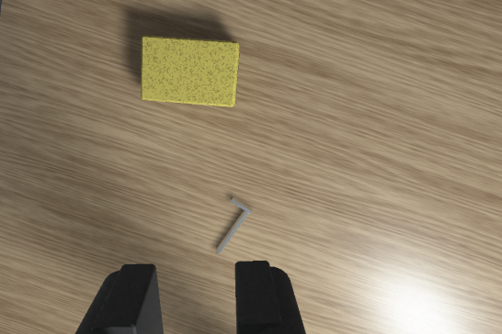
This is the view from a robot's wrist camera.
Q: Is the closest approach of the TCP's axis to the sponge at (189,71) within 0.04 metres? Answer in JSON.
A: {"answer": false}
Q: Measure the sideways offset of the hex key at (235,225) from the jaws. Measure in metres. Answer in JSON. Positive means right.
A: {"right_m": 0.020}
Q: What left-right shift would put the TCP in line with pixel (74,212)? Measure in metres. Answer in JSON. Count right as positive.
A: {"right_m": -0.185}
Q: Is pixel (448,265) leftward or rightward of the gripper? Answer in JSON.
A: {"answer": "right"}
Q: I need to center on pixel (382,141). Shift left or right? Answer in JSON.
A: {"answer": "right"}
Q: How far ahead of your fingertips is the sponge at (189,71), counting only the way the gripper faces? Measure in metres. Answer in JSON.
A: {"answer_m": 0.268}
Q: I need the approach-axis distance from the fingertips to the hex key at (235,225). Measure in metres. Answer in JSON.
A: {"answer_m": 0.275}
